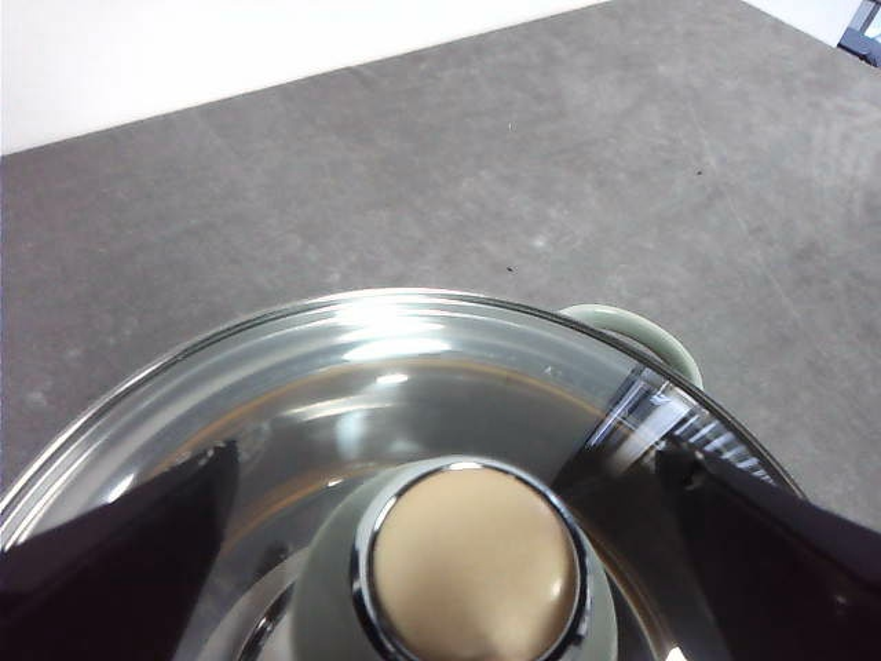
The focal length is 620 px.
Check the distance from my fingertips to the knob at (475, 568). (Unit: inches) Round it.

From the end effector fingertips to the knob at (475, 568) it is 1 in.

